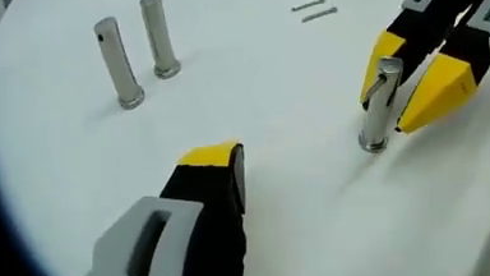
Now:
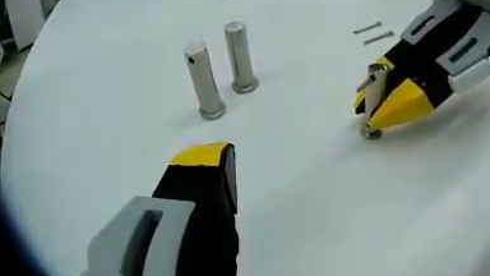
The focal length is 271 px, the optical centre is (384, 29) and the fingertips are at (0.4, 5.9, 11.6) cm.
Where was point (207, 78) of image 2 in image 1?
[121, 60]
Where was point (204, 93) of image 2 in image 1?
[120, 79]
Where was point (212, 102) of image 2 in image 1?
[128, 89]
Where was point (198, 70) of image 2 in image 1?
[111, 51]
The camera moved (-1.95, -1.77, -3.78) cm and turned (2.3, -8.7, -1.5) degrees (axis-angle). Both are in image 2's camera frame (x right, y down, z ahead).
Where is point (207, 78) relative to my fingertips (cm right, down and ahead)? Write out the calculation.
Same point in image 1: (121, 60)
Lens distortion: too large to triangulate
Estimated depth ≈ 17.6 cm
Right of the camera ≈ -13.9 cm
Down from the camera ≈ 3.8 cm
From the fingertips = (right, down, depth) − fingertips = (-13.9, 3.8, 17.6) − (0.4, 5.9, 11.6) = (-14.3, -2.1, 6.0) cm
Would the fingertips close on that exact spot? no
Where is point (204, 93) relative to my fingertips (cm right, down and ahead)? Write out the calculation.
Same point in image 1: (120, 79)
Lens distortion: too large to triangulate
Estimated depth ≈ 17.8 cm
Right of the camera ≈ -14.4 cm
Down from the camera ≈ 5.2 cm
From the fingertips = (right, down, depth) − fingertips = (-14.4, 5.2, 17.8) − (0.4, 5.9, 11.6) = (-14.8, -0.7, 6.2) cm
Would the fingertips close on that exact spot? no
